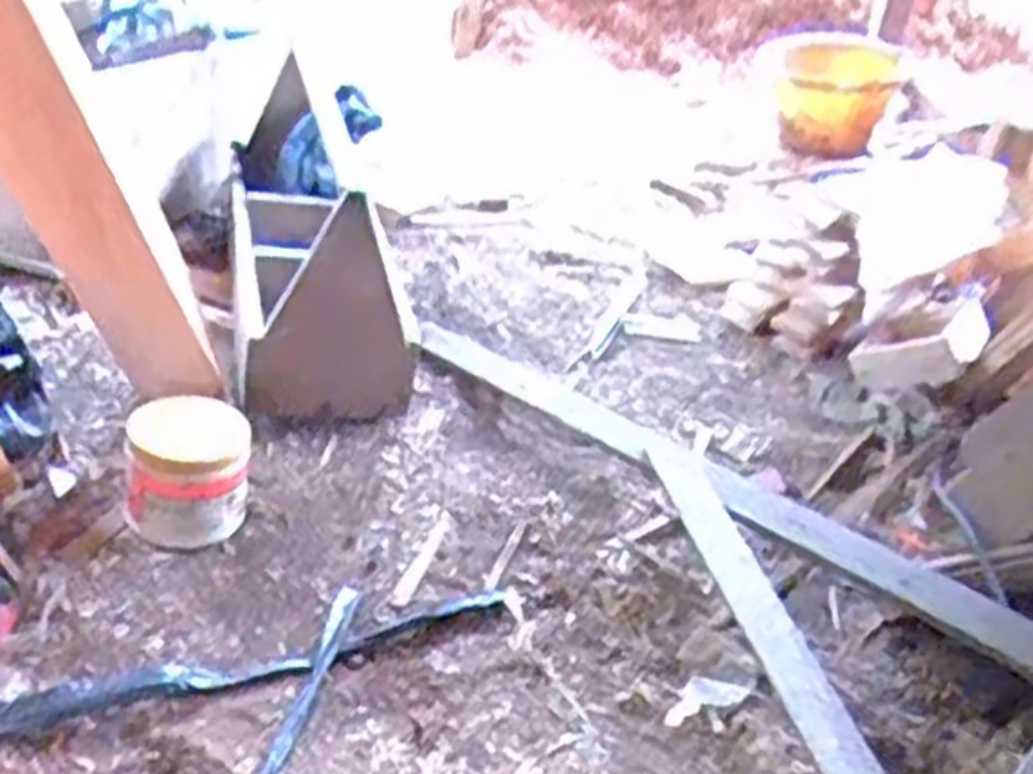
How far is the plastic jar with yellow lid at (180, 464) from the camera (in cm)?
91.4
